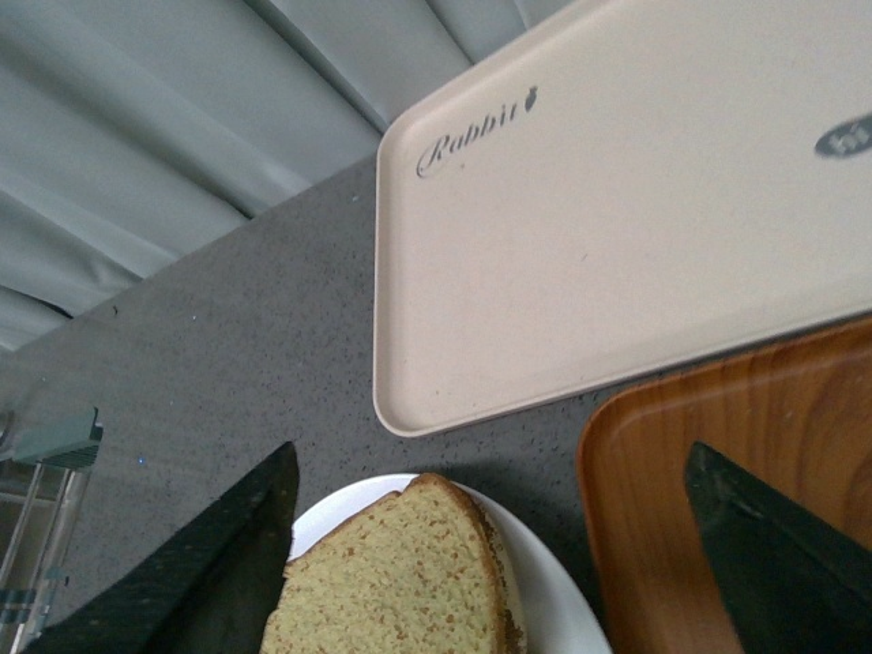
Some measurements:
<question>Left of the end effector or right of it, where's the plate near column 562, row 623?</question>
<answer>Right.</answer>
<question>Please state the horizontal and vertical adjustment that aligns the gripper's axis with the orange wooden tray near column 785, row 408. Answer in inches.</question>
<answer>You'd move 4.9 in to the right and 2.3 in down.</answer>
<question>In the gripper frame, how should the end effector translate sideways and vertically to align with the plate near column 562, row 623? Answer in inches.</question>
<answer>To line the gripper up with the plate near column 562, row 623 in its own frame, it should move 1.5 in to the right and 4.7 in down.</answer>
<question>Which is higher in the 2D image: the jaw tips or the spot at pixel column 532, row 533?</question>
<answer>The jaw tips are higher in the 2D image.</answer>
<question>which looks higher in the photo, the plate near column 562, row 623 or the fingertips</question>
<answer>The fingertips are higher in the photo.</answer>
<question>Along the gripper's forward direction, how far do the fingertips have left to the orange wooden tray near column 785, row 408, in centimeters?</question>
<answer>The orange wooden tray near column 785, row 408: 8.8 cm.</answer>
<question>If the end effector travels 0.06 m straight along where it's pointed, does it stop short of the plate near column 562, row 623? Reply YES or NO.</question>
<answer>NO</answer>
